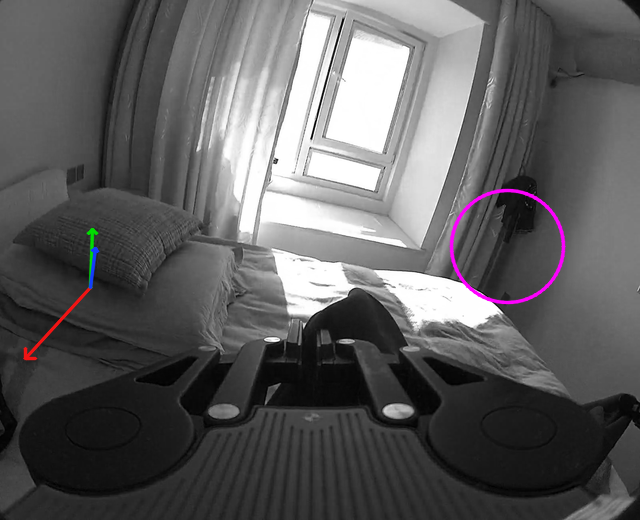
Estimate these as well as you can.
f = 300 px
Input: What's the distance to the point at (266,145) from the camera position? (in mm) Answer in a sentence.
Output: The estimated depth of the point at (266,145) from the camera is 1312 mm.
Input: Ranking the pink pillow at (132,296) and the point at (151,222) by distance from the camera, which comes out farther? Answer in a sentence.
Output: Between the pink pillow at (132,296) and the point at (151,222), the more distant from the lens is the point at (151,222).
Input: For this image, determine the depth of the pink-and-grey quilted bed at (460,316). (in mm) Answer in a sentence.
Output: The depth at the pink-and-grey quilted bed at (460,316) is 1050 mm.
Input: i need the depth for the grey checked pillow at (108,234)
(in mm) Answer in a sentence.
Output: The distance from the camera to the grey checked pillow at (108,234) is 499 mm.
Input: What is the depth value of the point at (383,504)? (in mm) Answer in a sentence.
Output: The depth at the point at (383,504) is 35 mm.
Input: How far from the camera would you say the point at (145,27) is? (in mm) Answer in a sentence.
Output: The point at (145,27) appears at a camera distance of 952 mm.
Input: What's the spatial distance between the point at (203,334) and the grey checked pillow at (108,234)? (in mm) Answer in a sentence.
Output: The actual distance between the point at (203,334) and the grey checked pillow at (108,234) is close to 283 mm.
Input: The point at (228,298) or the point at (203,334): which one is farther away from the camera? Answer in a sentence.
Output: Between the point at (228,298) and the point at (203,334), the one lying at greater depth is the point at (228,298).
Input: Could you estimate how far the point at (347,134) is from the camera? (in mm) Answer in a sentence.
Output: The depth of the point at (347,134) is 2182 mm.
